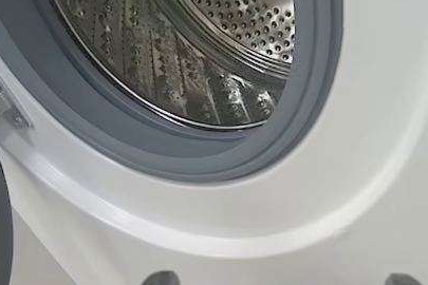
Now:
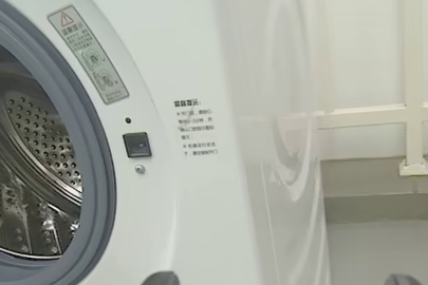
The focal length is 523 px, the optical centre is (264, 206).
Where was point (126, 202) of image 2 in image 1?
[357, 15]
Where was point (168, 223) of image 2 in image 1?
[424, 40]
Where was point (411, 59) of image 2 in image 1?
out of view
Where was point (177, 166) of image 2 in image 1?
out of view
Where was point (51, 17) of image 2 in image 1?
out of view
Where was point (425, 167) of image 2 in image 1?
out of view
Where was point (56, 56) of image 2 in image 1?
out of view
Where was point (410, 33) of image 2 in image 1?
out of view
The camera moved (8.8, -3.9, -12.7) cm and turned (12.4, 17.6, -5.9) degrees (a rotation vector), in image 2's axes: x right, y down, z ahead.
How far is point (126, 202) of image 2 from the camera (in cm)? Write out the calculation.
Match in image 1: (357, 15)
Lens distortion: small
Corrected for the turn = (357, 15) rotated by (-12.4, -17.6, 5.9) degrees = (206, 139)
Shift in x = 206 − 126 = 80 px
Pixels from centre = 206 − 264 = -58 px
Depth = (focal length × move right − pixels from centre × move ahead) ÷ shift = (523 × 8.8 − (-58) × (-12.7)) ÷ 80 = (4602.4 − 736.6) ÷ 80 = 3865.8 ÷ 80 = 48.3 cm
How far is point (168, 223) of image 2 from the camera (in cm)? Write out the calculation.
Match in image 1: (424, 40)
Lens distortion: small
Corrected for the turn = (424, 40) rotated by (-12.4, -17.6, 5.9) degrees = (265, 171)
Shift in x = 265 − 168 = 97 px
Pixels from centre = 265 − 264 = 1 px
Depth = (focal length × move right − pixels from centre × move ahead) ÷ shift = (523 × 8.8 − 1 × (-12.7)) ÷ 97 = (4602.4 − (-12.7)) ÷ 97 = 4615.1 ÷ 97 = 47.6 cm
